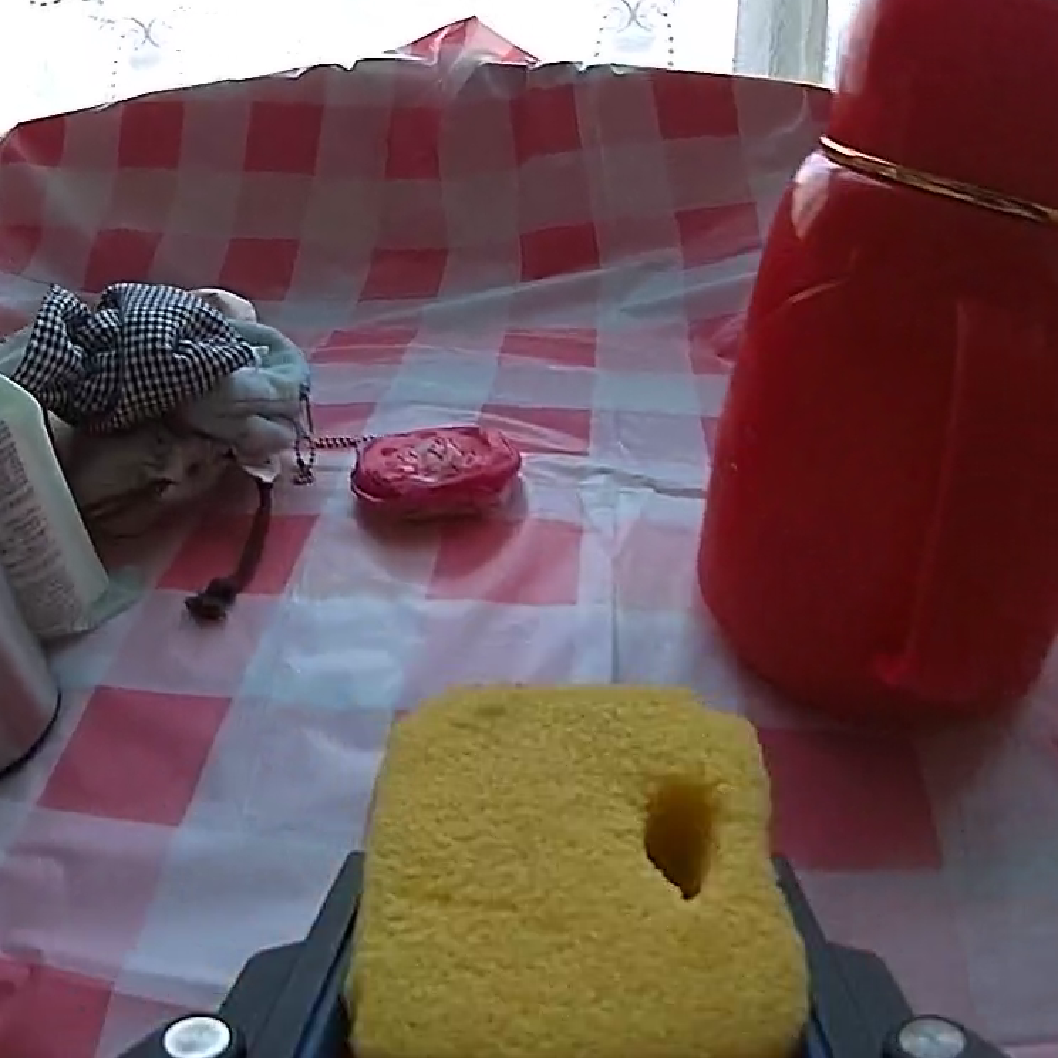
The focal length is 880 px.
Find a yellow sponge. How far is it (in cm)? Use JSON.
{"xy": [582, 962], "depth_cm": 9.0}
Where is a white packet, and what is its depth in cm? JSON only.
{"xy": [60, 583], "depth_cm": 28.1}
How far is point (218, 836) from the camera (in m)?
0.24
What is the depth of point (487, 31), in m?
0.52
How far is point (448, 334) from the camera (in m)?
0.52
